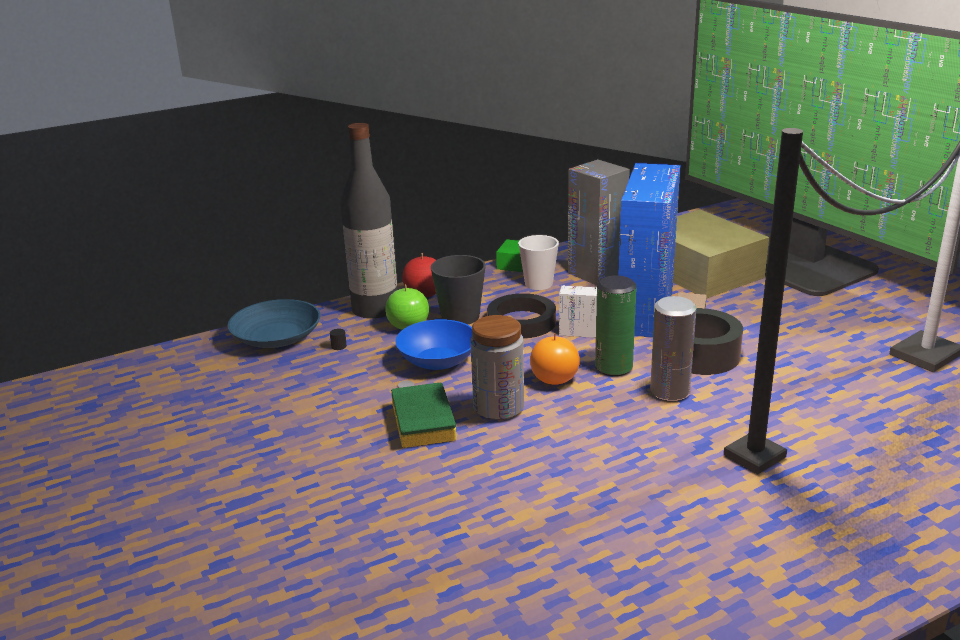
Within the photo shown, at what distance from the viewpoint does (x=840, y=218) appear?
1.559m

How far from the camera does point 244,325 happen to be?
59.07 inches

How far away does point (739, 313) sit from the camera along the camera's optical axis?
150.8cm

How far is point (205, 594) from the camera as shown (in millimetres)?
995

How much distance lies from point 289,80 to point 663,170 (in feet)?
15.241

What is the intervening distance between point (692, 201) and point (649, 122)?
0.648 metres

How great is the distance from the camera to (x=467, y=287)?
1.466 meters

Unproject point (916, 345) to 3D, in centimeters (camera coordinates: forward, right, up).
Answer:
(137.0, 61.7, -3.6)

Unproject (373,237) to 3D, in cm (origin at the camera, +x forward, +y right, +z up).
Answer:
(147.5, -16.2, 12.6)

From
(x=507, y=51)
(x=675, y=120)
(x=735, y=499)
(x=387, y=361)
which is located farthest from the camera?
(x=507, y=51)

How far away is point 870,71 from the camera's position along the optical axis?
1439 millimetres

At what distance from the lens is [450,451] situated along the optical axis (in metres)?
1.205

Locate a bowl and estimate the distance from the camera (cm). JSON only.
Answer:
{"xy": [274, 323], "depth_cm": 152.3}

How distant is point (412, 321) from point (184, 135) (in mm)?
4011

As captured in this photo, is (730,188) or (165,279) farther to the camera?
(165,279)

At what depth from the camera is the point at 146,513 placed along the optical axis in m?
1.116

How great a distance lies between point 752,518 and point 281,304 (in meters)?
0.810

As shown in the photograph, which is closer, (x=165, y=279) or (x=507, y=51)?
(x=165, y=279)
